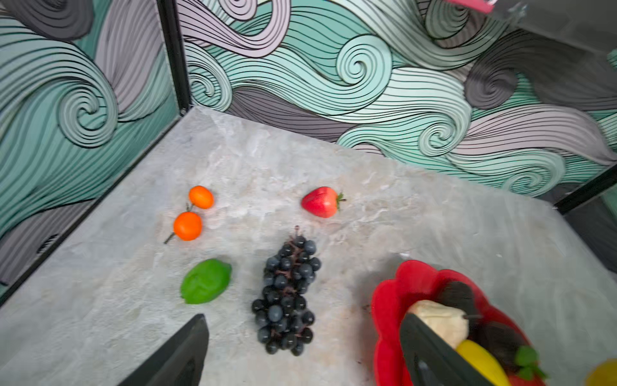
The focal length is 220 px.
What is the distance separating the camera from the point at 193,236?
0.35 metres

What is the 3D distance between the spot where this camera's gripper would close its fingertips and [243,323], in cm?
25.1

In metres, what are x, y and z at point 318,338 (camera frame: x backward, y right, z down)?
(-0.308, 0.021, 0.188)

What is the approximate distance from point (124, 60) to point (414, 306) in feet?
2.13

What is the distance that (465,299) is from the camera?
32.1 centimetres

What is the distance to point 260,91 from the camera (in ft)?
1.91

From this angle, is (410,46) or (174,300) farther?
(410,46)

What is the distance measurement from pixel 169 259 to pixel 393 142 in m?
0.60

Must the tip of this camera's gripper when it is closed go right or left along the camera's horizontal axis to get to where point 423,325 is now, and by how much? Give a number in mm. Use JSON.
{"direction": "right", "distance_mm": 45}

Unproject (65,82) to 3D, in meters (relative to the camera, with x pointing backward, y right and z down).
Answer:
(-0.326, -0.361, -0.162)

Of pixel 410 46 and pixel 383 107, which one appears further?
pixel 383 107

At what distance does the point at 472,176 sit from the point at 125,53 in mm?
926

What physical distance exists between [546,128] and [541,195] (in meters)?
0.25

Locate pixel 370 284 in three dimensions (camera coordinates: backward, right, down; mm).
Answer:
(-375, 114, 142)

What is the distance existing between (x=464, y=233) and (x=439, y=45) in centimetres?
39.7

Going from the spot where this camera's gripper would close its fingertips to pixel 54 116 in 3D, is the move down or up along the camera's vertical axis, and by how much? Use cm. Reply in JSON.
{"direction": "up", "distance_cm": 16.3}

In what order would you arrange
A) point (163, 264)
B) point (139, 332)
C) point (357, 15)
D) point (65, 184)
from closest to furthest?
point (139, 332), point (163, 264), point (65, 184), point (357, 15)

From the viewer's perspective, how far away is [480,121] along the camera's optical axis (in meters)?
0.56

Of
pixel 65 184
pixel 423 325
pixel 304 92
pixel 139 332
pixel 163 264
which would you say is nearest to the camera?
pixel 423 325

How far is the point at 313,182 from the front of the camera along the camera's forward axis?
0.51 metres

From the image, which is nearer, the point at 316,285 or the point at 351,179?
the point at 316,285

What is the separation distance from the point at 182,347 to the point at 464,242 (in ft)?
1.89

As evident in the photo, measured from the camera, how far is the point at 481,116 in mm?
555

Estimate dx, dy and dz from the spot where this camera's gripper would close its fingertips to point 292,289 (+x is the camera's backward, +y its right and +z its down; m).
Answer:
(-0.212, -0.017, 0.073)

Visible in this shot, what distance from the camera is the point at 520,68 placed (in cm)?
47.6

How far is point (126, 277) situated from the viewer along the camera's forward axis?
309 mm

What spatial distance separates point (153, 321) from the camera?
0.28 m
